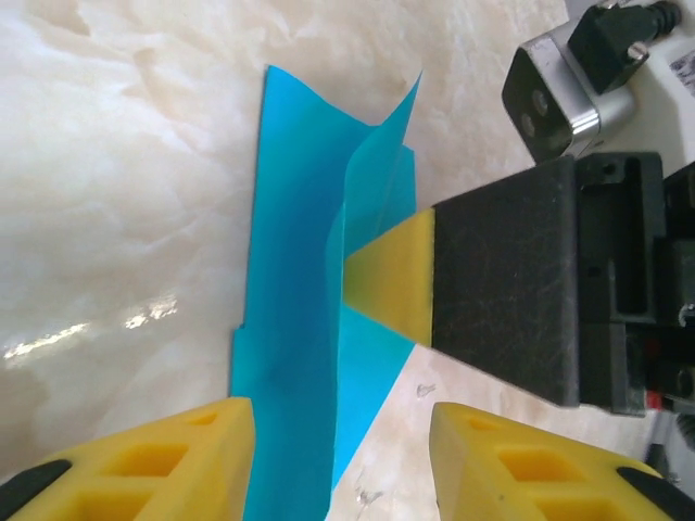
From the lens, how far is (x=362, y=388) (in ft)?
0.55

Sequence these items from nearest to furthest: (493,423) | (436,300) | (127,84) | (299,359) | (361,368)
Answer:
1. (493,423)
2. (436,300)
3. (127,84)
4. (299,359)
5. (361,368)

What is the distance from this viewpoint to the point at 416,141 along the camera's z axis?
22.3cm

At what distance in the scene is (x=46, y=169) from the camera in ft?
0.35

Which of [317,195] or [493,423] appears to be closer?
[493,423]

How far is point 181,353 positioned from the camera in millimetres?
123

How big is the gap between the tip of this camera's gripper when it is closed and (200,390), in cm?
5.2

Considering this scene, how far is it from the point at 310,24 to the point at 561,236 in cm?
14.5

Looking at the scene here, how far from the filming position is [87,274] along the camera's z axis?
10.9 cm

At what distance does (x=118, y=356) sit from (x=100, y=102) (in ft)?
0.23

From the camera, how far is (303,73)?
0.568 feet

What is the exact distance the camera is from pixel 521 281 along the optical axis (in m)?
0.09

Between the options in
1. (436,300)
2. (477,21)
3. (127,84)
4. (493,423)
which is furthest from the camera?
(477,21)

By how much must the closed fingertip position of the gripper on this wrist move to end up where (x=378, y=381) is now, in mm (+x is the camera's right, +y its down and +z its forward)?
(15, 14, 81)

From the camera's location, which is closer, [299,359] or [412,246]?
[412,246]

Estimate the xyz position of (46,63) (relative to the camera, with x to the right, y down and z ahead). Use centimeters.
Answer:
(-7.6, -5.2, 10.9)

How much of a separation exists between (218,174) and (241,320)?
48 millimetres

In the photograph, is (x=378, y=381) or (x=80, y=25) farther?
(x=378, y=381)

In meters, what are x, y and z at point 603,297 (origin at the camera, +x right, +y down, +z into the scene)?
(0.056, 0.007, 0.091)

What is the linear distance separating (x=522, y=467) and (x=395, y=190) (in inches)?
5.87

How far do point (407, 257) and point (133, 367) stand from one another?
78 millimetres

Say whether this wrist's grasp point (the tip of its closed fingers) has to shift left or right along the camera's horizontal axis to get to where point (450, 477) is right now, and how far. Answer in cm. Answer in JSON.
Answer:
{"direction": "right", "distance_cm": 1.9}

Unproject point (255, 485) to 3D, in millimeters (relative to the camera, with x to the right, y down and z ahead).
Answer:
(-26, 68, 131)

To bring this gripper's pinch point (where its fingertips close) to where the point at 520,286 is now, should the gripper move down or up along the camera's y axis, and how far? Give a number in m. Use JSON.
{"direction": "up", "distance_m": 0.030}

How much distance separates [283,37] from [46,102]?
0.309 ft

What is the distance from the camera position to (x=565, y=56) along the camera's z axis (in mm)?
134

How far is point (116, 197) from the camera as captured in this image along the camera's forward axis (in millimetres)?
117
